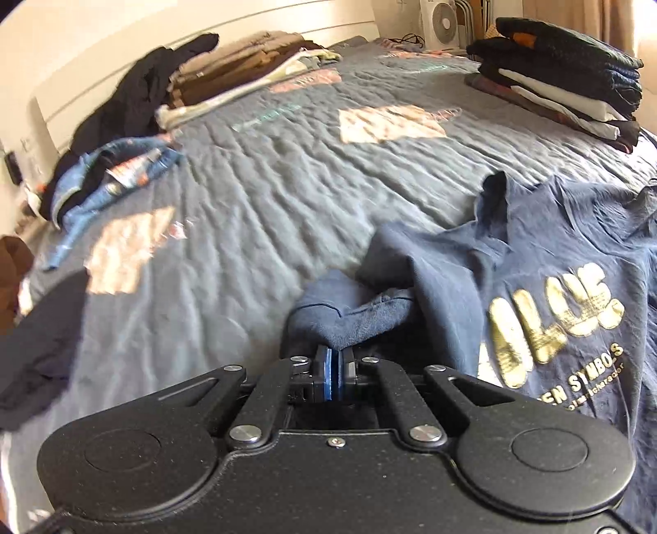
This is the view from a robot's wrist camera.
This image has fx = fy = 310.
Prompt: Checking: how far is point (223, 252) from my camera right now? I need it in cm. Digits only.
Response: 35.1

Prompt: Checking: how far is point (250, 318) from my camera right now? I need it in cm. Digits only.
Response: 27.9

Prompt: Checking: how far is point (275, 300) from my camera right now? I need it in cm. Digits only.
Response: 28.8

